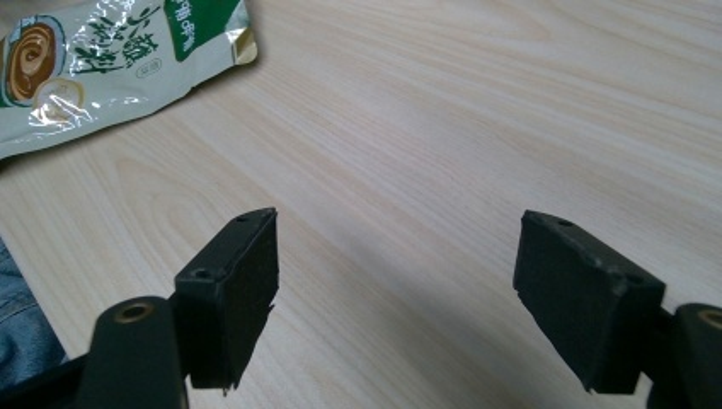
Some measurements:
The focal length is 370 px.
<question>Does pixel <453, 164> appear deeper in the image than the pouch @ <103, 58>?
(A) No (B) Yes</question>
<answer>A</answer>
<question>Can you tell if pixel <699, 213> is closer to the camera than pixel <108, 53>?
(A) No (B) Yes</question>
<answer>B</answer>
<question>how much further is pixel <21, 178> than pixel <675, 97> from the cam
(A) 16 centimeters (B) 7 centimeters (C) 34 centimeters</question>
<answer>B</answer>
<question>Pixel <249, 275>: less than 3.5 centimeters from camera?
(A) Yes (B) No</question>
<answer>B</answer>
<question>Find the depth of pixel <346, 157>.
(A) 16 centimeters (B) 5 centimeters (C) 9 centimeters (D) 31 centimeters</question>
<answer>A</answer>
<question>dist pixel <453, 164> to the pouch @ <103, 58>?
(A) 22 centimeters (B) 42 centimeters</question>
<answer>A</answer>
